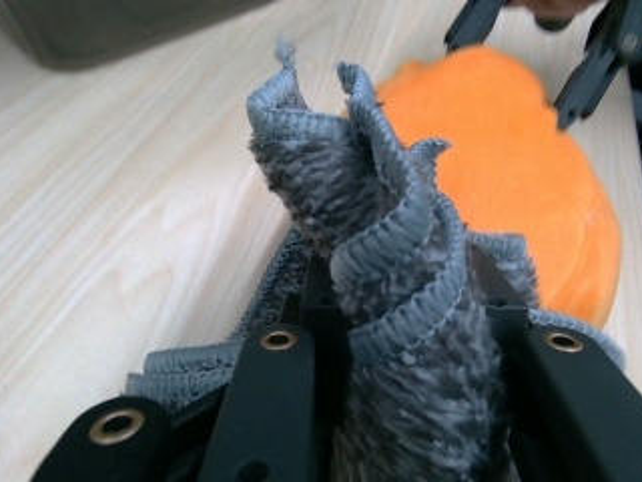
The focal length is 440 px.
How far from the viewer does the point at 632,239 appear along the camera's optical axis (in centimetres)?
23.7

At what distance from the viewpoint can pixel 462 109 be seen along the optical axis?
0.15 metres

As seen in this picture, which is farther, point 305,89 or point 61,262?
point 305,89

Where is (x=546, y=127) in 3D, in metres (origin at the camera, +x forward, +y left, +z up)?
(0.155, -0.084, 0.042)

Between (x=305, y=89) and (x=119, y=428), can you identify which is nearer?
(x=119, y=428)

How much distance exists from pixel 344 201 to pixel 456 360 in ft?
0.12

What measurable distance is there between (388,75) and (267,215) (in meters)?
0.15

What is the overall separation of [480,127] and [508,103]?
2.0 cm

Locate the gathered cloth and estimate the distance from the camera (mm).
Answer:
[382,250], 73 mm

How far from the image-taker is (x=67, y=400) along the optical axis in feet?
0.56

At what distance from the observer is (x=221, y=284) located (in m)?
0.20

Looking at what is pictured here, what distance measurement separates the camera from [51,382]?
174 mm

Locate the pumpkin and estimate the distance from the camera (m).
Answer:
(522, 181), 0.140 m

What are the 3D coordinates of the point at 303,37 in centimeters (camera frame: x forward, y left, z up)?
(31.7, 1.2, 14.8)

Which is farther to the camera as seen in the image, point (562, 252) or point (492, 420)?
point (562, 252)

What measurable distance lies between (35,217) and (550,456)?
0.23 meters

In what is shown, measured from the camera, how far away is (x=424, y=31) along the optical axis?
336 mm

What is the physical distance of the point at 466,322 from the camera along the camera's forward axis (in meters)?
0.07

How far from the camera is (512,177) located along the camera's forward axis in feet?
0.46
